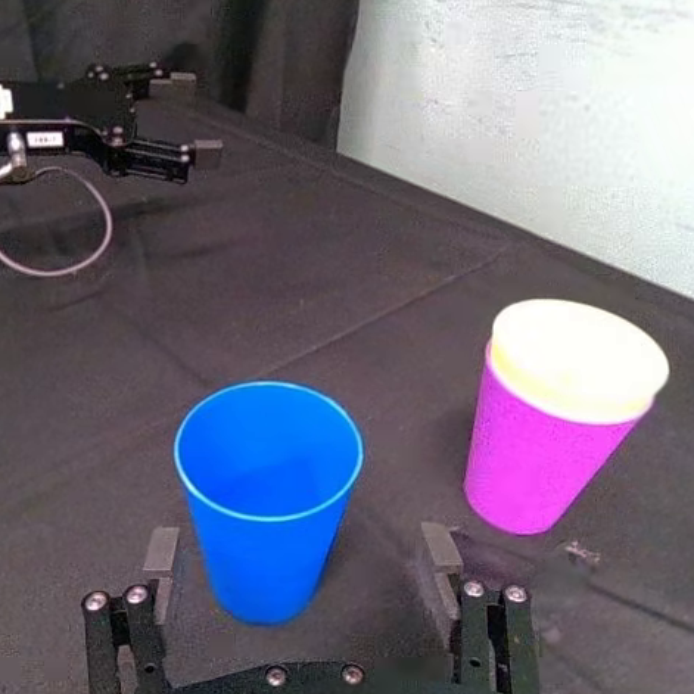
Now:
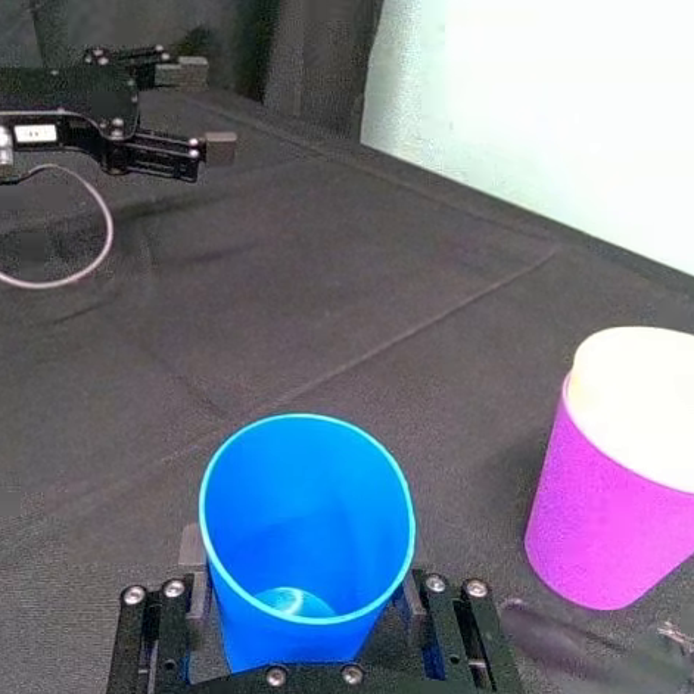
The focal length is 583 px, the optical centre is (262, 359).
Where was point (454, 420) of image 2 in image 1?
[410, 390]
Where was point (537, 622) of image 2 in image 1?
[469, 544]
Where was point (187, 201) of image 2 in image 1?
[178, 201]
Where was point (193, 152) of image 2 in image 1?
[184, 157]
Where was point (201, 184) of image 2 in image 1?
[190, 186]
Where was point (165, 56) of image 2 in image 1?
[158, 72]
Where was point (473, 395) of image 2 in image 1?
[427, 370]
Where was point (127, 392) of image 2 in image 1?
[125, 367]
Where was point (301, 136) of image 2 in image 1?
[281, 144]
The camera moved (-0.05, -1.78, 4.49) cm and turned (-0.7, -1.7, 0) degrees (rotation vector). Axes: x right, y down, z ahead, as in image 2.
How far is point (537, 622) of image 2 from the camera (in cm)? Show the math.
Match in image 1: (469, 544)
Lens distortion: small
Without the rotation = (469, 544) rotated by (0.7, 1.7, 0) degrees = (488, 538)
Parallax in y = 538 - 622 = -84 px
Pixels from centre = 538 - 359 = 179 px
Depth = (focal length × move down - pixels from centre × move ahead) / parallax = (583 × (-1.78) - 179 × 4.49) / (-84) = (-1037.74 - 803.71) / (-84) = -1841.45 / (-84) = 21.9 cm
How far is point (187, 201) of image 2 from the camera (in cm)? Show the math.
Match in image 1: (178, 201)
Lens distortion: small
Without the rotation = (178, 201) rotated by (0.7, 1.7, 0) degrees = (195, 194)
Parallax in x = 195 - 187 = 8 px, too small to triangulate
Depth by eye ≈ 50.6 cm
